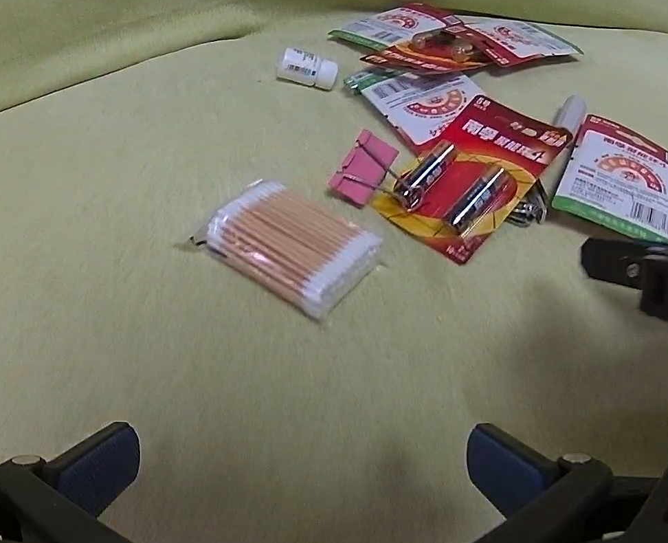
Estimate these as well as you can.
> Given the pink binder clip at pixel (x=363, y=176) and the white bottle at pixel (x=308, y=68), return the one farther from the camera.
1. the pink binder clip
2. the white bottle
2
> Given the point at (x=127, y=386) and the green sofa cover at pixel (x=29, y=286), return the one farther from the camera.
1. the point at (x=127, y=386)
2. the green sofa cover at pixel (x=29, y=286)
2
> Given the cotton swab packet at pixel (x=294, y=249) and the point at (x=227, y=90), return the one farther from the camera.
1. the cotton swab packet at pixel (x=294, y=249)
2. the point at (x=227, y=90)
2
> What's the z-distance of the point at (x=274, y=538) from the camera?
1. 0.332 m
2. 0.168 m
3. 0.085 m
2
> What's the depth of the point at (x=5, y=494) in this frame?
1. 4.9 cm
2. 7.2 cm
2
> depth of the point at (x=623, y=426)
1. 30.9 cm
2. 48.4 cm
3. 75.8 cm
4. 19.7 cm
4
